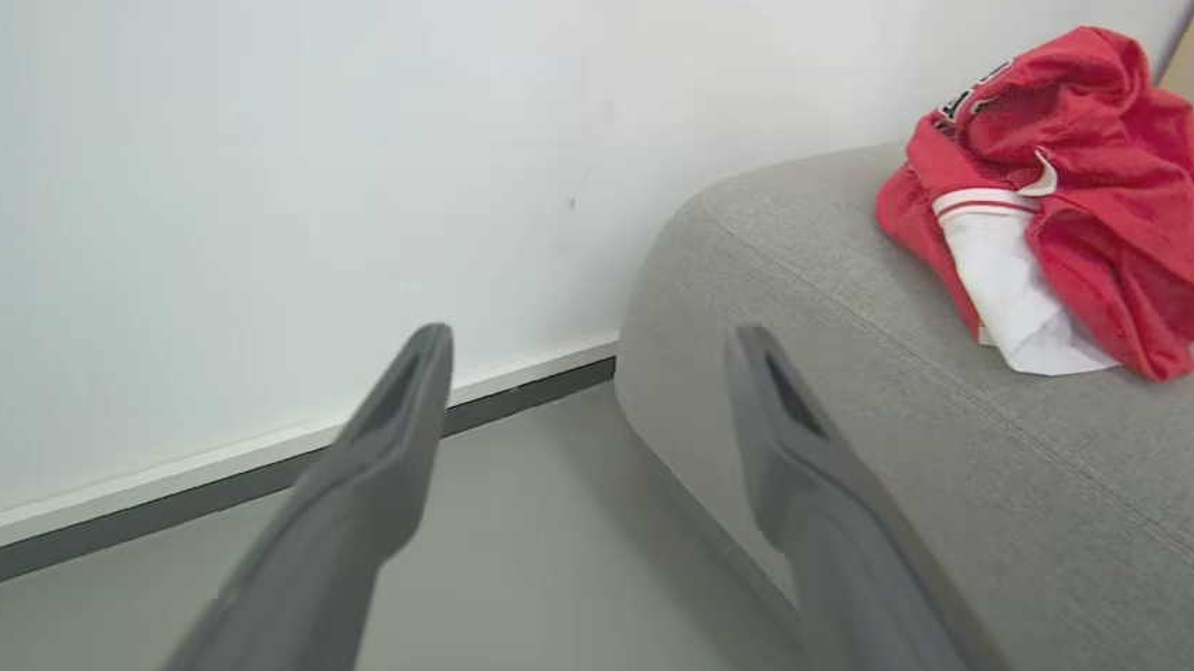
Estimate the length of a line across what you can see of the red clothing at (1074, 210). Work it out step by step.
True span ≈ 19.3 cm
Endpoints: (970, 89), (1189, 343)
Apparent span = √((1189 - 970)² + (343 - 89)²) = 335 px
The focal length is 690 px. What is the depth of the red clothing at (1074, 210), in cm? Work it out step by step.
Distance from the camera = focal length × true span / apparent span = 690 × 19.3 / 335 = 39.8 cm
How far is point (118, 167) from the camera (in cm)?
43.6
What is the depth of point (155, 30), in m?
0.409
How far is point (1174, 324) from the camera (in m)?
0.371
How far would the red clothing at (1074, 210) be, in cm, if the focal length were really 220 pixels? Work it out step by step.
Distance from the camera = focal length × true span / apparent span = 220 × 19.3 / 335 = 12.7 cm
